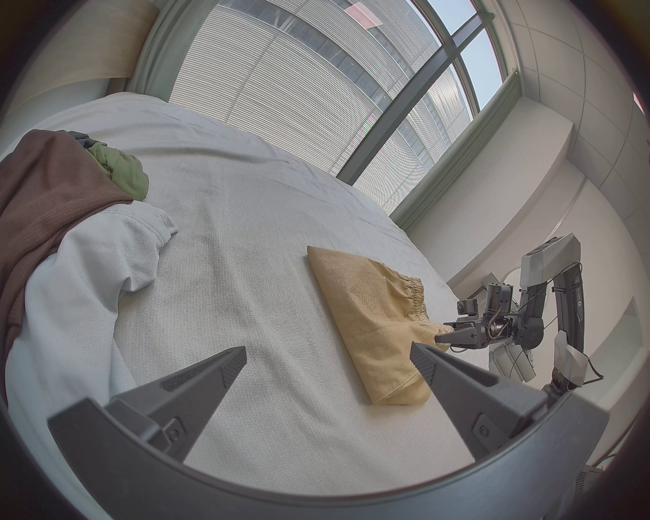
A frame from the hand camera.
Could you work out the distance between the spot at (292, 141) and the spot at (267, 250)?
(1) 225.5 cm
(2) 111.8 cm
2
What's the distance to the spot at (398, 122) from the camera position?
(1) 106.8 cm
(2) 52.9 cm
1
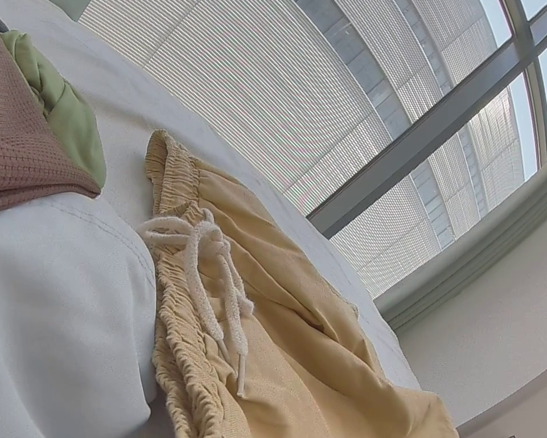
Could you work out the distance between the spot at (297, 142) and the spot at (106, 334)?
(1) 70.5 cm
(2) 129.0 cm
2
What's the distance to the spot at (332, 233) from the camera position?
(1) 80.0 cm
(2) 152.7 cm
2
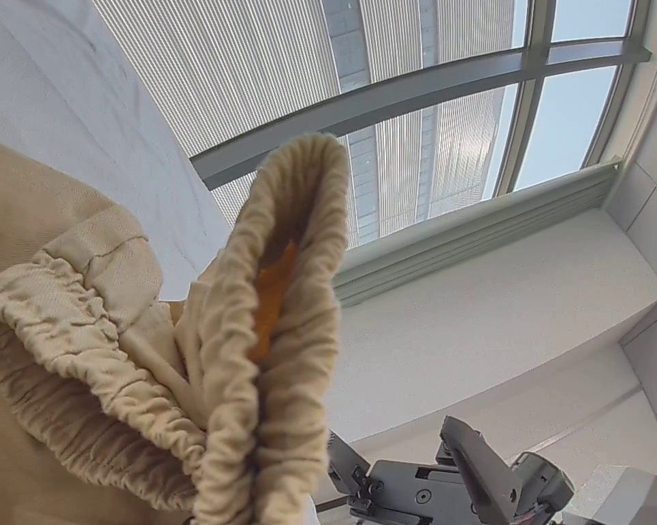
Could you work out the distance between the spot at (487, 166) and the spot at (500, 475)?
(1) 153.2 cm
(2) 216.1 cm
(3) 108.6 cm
2
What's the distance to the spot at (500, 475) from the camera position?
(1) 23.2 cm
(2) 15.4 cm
2
